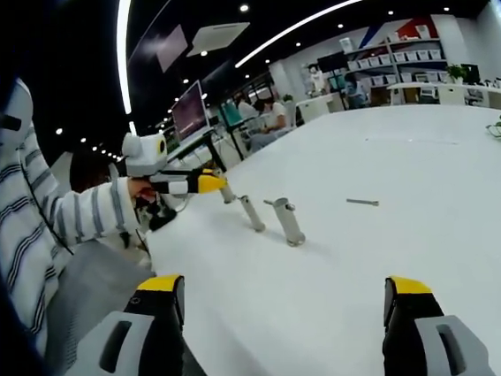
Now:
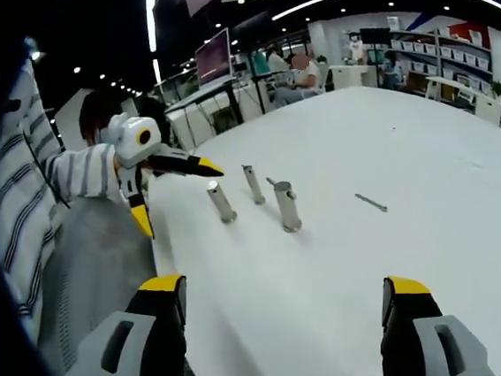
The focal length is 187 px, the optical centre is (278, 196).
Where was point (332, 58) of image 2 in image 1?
[297, 95]
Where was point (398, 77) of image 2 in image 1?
[361, 97]
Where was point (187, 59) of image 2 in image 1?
[161, 120]
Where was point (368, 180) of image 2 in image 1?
[354, 185]
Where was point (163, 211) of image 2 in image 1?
[166, 258]
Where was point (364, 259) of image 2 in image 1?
[371, 247]
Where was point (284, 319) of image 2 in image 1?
[312, 322]
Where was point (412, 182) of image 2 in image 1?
[394, 175]
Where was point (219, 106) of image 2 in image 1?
[201, 161]
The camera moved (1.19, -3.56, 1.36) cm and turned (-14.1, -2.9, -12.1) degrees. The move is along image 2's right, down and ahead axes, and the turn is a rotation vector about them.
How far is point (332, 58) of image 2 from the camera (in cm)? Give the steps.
Match in image 1: (297, 95)
Lens distortion: too large to triangulate
Estimated depth ~ 421.9 cm
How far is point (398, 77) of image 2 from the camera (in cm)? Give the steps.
Match in image 1: (361, 97)
Lens distortion: too large to triangulate
Estimated depth ~ 282.8 cm
